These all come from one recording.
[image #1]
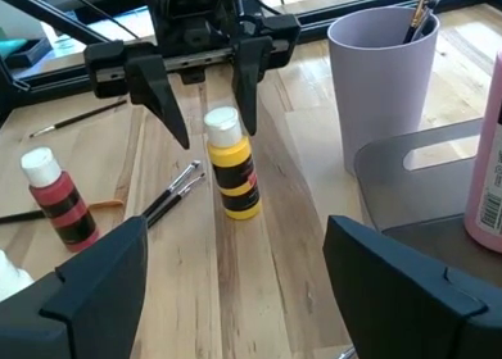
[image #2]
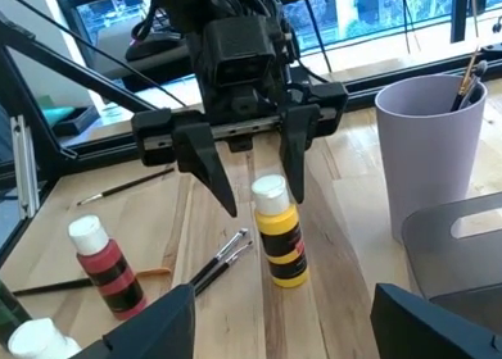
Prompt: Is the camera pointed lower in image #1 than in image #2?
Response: yes

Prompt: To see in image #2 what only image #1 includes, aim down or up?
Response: down

